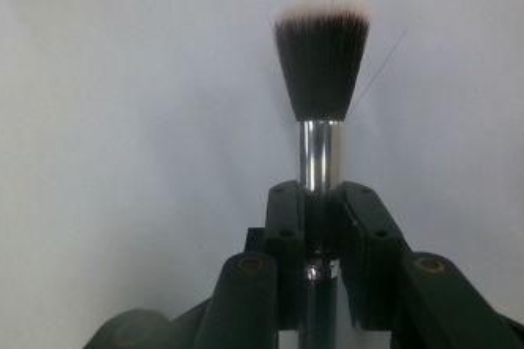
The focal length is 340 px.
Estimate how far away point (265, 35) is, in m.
0.14
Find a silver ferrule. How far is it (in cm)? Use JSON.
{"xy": [319, 130], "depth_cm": 9.2}
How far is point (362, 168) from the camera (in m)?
0.13
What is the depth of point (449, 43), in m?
0.13
